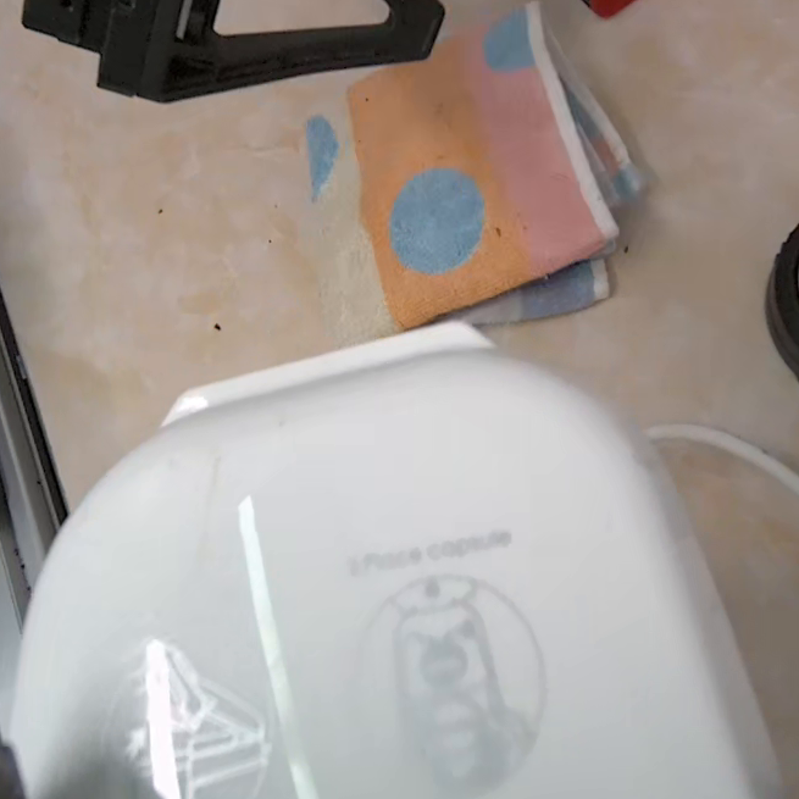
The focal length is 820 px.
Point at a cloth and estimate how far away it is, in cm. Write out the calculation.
Pixel: (472, 175)
Edges: (310, 253), (615, 132)
Size in the image = sqrt((615 - 310)^2 + (253 - 132)^2) = 328 px
True size: about 15.5 cm
Depth = focal length * true size / size in the image = 820 * 15.5 / 328 = 38.8 cm
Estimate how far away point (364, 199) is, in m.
0.382
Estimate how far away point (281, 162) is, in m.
0.441
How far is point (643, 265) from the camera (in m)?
0.371
